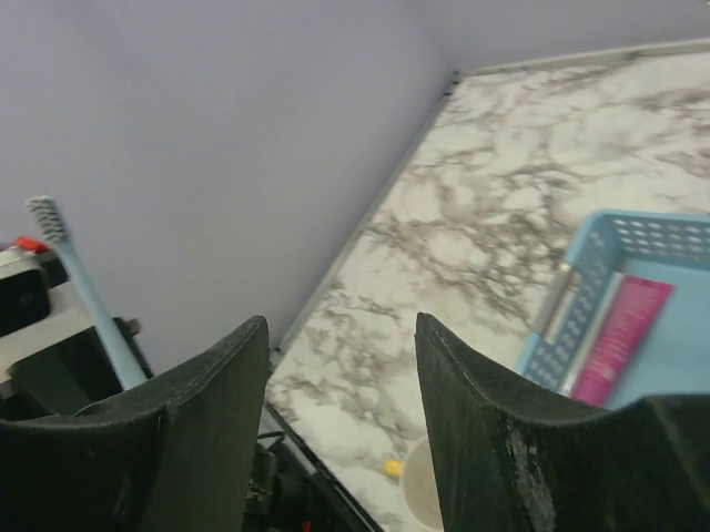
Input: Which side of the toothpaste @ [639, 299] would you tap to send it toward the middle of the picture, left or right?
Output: right
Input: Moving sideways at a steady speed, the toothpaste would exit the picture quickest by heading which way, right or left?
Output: right
